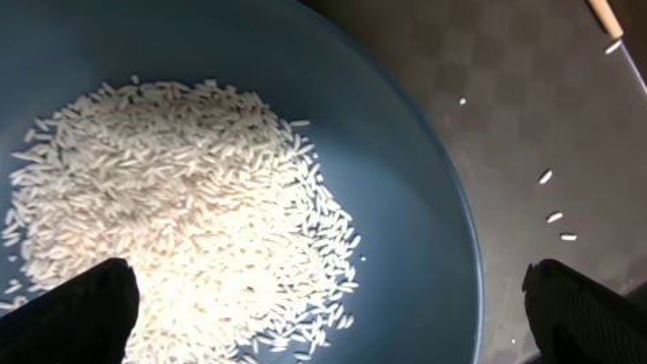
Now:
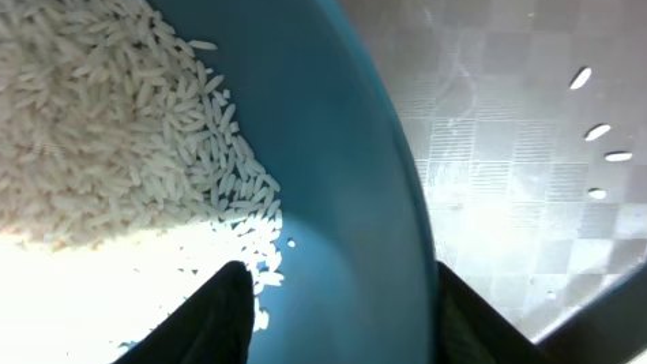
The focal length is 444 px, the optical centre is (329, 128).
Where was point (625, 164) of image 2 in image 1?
[573, 242]
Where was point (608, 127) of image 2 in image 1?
[561, 214]
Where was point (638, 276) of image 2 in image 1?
hidden
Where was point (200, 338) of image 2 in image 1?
on the gripper
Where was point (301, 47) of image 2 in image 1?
[371, 129]
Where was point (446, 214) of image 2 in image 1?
hidden
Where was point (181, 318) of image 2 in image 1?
on the gripper
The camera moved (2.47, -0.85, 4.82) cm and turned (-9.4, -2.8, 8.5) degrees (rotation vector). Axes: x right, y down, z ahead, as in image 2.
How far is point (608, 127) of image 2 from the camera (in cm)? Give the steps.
Same point in image 1: (561, 214)
Lens distortion: small
Without the rotation = (561, 214) rotated by (9.4, 2.8, -8.5) degrees = (591, 105)
Disparity in y = 105 − 127 = -22 px
Pixels from centre = 105 − 128 = -23 px
Depth = (focal length × move down − pixels from centre × move ahead) / disparity = (444 × (-0.85) − (-23) × 4.82) / (-22) = (-377.4 − (-110.86)) / (-22) = -266.54 / (-22) = 12.1 cm
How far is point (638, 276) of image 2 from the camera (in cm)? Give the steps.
Same point in image 1: hidden, so can't triangulate
Depth by eye ≈ 14.0 cm
